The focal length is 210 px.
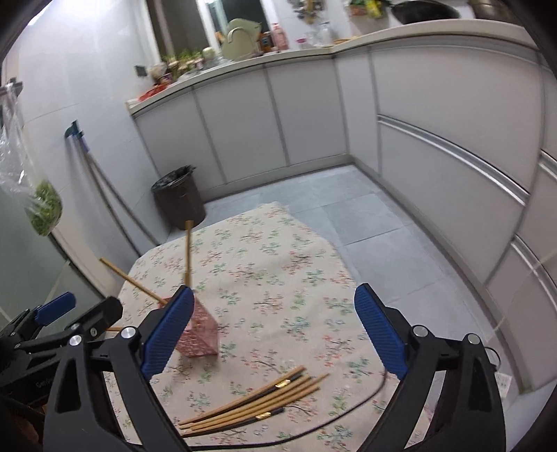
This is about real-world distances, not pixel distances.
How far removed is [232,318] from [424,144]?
2.528ft

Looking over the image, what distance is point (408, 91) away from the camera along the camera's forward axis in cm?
51.4

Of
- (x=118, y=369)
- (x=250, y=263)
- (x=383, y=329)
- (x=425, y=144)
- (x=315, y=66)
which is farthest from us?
(x=315, y=66)

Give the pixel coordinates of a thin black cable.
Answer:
(335, 418)

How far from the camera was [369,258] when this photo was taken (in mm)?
729

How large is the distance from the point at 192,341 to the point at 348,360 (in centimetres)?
24.3

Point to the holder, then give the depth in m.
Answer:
[198,334], 0.282 m

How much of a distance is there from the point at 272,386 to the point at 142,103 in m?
1.364

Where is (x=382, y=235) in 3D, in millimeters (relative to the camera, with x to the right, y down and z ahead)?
(435, 23, 795)

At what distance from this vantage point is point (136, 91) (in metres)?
0.961

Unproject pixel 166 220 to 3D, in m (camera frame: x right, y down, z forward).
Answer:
(-0.664, -0.055, 1.193)

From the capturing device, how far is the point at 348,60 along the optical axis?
766mm

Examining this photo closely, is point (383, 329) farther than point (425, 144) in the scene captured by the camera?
No

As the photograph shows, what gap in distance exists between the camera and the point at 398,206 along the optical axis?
0.897 meters

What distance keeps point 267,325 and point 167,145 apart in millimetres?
1177

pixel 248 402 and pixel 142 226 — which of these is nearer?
pixel 248 402

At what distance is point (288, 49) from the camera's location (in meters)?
1.234

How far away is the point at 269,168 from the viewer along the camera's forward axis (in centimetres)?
128.4

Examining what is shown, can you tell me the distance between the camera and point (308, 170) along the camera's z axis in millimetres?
1326
